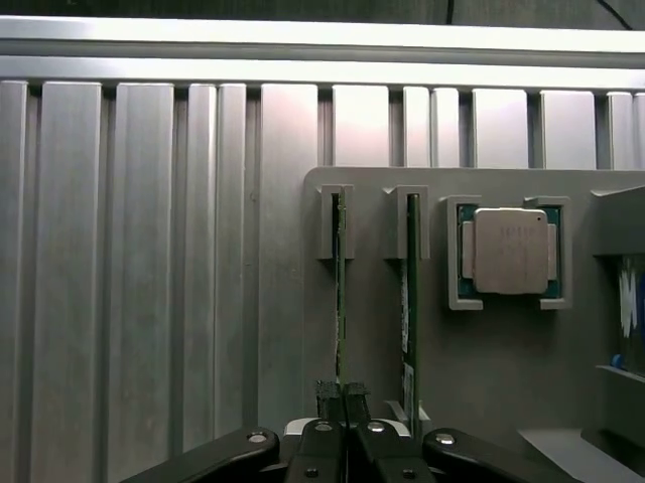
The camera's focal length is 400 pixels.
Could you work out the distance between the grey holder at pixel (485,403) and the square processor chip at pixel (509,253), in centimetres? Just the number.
8.1
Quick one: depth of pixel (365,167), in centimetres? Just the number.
21.4
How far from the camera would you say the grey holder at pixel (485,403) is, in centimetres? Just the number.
20.9
